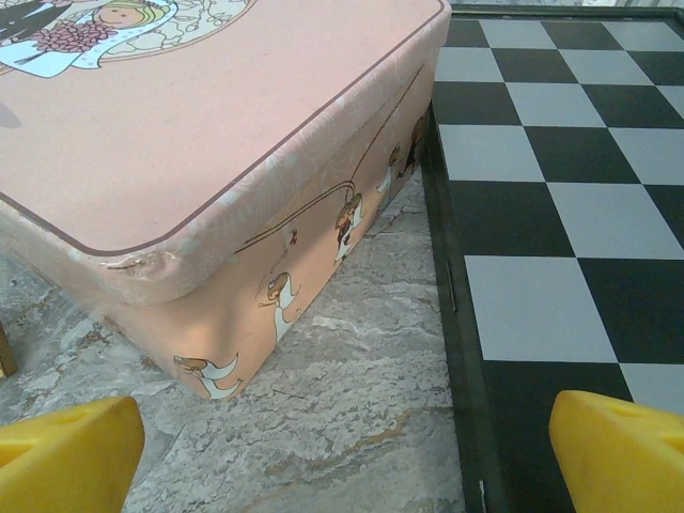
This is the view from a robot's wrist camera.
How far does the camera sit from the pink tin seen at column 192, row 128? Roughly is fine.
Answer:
~12 centimetres.
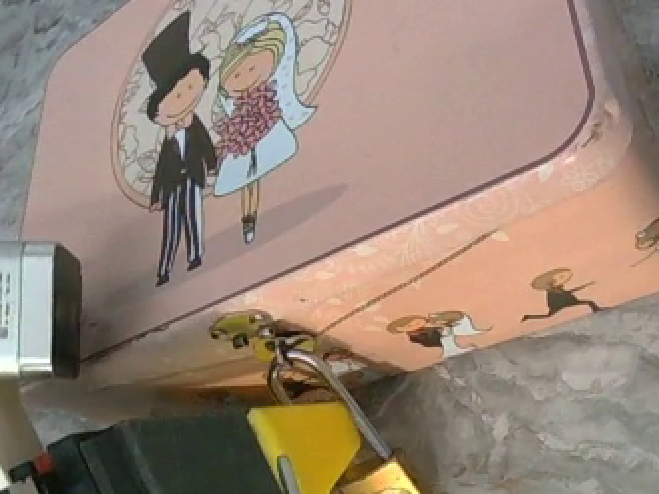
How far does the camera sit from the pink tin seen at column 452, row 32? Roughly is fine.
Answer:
~22 centimetres.
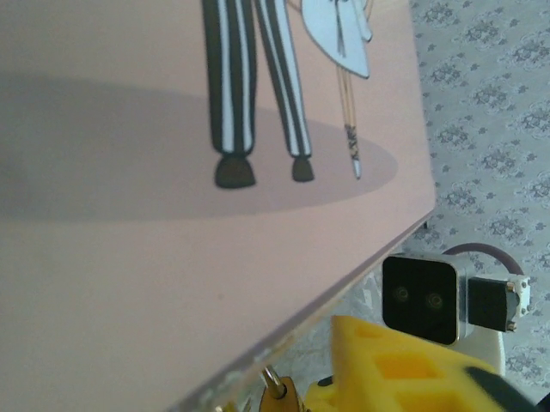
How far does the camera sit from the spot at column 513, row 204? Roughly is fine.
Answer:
~57 centimetres.
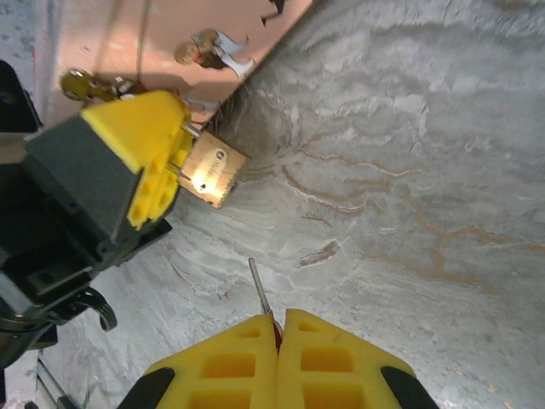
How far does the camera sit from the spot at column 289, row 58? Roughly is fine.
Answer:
~17 centimetres.
